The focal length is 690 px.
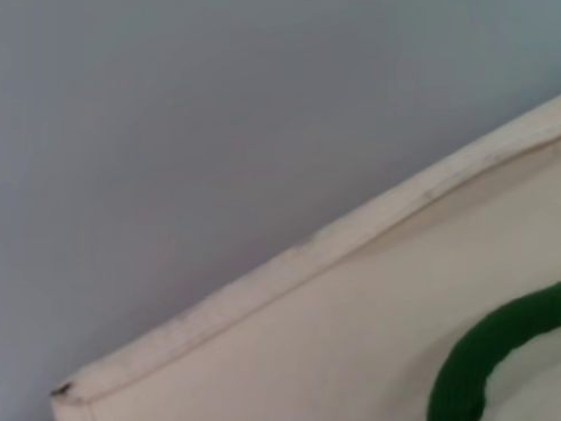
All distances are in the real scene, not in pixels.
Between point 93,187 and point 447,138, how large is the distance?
172 mm

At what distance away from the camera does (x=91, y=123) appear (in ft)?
0.797

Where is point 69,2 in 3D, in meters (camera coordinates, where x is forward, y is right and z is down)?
(0.217, -0.065, -0.064)

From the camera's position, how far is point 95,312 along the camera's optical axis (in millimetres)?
290

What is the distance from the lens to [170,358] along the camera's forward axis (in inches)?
9.06

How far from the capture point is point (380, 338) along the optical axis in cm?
22.6

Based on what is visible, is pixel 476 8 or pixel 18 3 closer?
pixel 18 3

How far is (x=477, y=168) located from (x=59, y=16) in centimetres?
14.6

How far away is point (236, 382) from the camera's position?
0.226 m

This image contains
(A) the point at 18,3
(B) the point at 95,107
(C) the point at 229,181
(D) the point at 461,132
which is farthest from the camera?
(D) the point at 461,132

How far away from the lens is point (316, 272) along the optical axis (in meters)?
0.233

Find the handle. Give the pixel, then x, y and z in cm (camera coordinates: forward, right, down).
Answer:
(485, 361), at (21.7, 6.4, 4.7)

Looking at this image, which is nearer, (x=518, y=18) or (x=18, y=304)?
(x=18, y=304)

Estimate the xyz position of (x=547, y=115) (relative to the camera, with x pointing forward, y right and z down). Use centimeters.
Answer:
(24.4, 9.4, -3.4)

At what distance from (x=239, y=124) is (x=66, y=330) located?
111mm

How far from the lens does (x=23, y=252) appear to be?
0.847 ft

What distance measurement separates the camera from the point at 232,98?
265 mm

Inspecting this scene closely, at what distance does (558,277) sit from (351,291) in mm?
69
